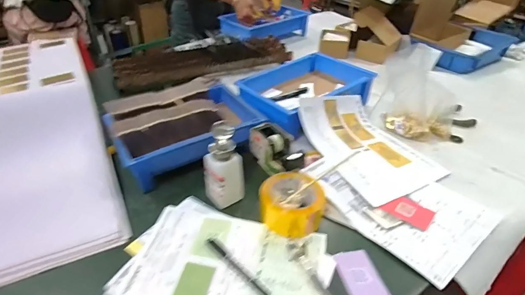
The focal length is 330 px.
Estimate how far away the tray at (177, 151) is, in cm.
72.1
